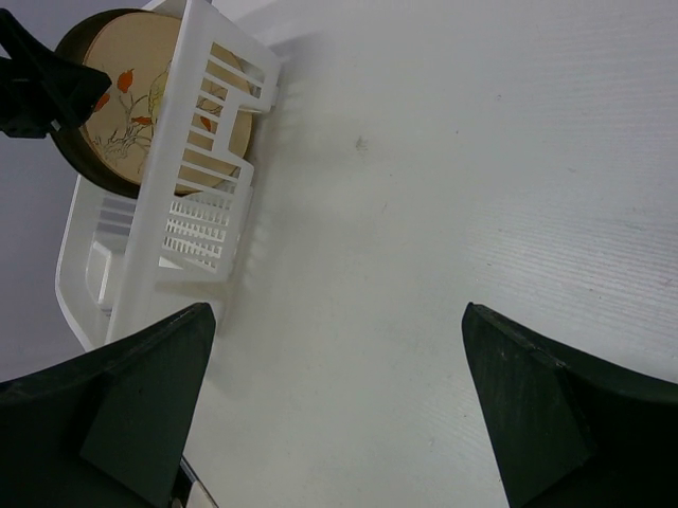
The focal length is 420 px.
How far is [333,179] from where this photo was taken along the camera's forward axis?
1.418 feet

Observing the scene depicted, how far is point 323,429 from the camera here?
1.264ft

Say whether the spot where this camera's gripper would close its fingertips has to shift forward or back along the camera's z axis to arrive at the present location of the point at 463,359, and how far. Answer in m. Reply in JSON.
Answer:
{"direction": "forward", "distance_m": 0.150}

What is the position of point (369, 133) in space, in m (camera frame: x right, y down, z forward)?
(0.033, -0.115, 0.405)

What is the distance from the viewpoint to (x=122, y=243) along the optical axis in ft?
2.090

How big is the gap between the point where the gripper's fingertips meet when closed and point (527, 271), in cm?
18.1

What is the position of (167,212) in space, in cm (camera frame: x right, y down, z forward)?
(-17.8, -4.3, 44.2)

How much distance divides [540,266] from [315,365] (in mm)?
229

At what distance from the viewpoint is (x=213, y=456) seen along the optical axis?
0.509 m

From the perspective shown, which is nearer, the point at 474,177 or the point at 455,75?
the point at 474,177

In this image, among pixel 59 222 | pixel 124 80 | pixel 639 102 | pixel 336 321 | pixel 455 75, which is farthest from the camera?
pixel 59 222

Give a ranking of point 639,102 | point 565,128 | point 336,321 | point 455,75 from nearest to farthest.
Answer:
point 639,102
point 565,128
point 455,75
point 336,321

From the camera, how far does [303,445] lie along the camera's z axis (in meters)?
0.400

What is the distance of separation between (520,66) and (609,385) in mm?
296

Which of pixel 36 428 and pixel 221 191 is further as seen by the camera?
pixel 221 191

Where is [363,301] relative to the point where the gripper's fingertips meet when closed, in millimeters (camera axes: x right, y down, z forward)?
(26, 23, 226)

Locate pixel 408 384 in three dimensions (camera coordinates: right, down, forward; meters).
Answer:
(0.058, 0.104, 0.328)

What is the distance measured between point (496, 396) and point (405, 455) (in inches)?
9.26

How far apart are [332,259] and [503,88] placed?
21.1 centimetres

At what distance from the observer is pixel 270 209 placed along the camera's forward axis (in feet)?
1.662

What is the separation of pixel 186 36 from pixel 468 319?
0.409 meters

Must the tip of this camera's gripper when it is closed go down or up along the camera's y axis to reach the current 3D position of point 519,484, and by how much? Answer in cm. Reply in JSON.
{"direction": "down", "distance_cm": 3.6}

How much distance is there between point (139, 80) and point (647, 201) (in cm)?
48.3

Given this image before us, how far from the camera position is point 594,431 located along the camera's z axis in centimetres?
7.1

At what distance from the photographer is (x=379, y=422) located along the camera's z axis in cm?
34.1

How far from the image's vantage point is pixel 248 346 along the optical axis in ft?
1.617

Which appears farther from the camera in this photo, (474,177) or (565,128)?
(474,177)
